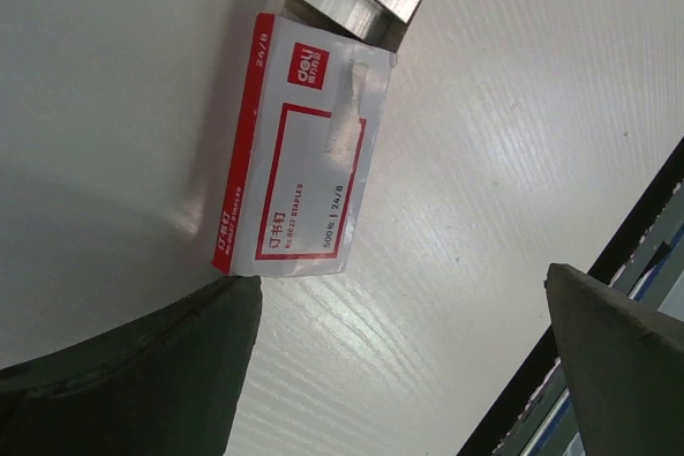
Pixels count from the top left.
The box at x=316, y=81: how long?
(1) 101 mm (2) 46 mm (3) 68 mm
3
what depth is the box at x=316, y=81 at
(1) 131 mm (2) 78 mm (3) 47 mm
1
